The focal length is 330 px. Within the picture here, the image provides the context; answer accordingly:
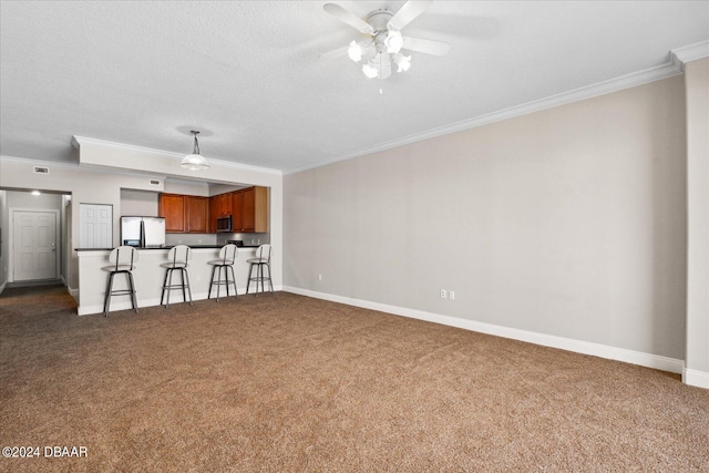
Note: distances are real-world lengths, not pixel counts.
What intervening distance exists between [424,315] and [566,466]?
2.93m

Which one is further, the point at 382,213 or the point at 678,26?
the point at 382,213

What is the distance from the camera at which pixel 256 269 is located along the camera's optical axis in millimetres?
6918

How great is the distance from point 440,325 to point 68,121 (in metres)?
5.29

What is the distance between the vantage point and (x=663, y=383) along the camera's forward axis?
2590 mm

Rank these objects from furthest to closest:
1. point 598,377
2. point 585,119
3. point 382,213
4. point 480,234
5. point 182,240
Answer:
point 182,240 > point 382,213 > point 480,234 > point 585,119 > point 598,377

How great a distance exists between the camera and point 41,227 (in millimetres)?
8727

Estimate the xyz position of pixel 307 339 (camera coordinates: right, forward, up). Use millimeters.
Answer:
(-540, 3742, -1182)

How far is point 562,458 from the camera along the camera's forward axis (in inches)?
68.4

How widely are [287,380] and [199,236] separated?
7.01m

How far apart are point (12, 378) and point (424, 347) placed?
366cm

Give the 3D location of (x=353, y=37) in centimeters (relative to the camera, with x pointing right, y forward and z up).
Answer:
(0, 241, 147)

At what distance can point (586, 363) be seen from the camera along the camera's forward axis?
118 inches

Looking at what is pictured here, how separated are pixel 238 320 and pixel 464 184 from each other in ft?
11.8

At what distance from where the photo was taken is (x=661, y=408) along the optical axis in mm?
2232

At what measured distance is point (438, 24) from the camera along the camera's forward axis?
7.45ft

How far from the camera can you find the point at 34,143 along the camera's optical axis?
479cm

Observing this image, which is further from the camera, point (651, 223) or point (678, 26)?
point (651, 223)

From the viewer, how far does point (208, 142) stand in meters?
4.96

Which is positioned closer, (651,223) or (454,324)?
(651,223)

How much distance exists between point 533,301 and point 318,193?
413cm

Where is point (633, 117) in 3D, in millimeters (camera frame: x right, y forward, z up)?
(2578, 3018, 1097)

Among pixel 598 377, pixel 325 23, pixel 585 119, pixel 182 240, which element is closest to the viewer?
pixel 325 23
